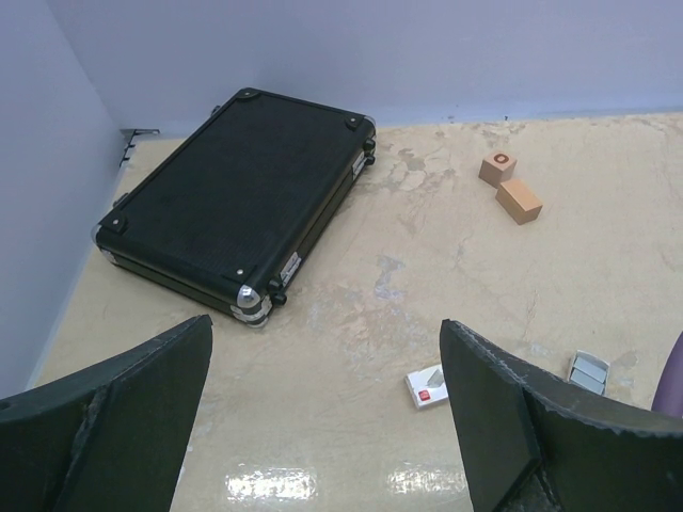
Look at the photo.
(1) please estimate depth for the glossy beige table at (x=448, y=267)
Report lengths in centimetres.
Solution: Estimated at 45.5 centimetres.
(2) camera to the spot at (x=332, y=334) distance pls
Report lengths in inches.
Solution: The spot at (x=332, y=334) sits about 16.3 inches away.
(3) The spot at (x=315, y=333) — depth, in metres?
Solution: About 0.415 metres.
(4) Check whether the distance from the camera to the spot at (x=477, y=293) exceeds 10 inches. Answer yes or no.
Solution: Yes.
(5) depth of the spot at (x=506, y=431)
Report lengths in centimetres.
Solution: The camera is 9.1 centimetres from the spot at (x=506, y=431).
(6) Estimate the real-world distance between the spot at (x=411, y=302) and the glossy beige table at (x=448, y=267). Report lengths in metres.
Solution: Best guess: 0.062 metres.
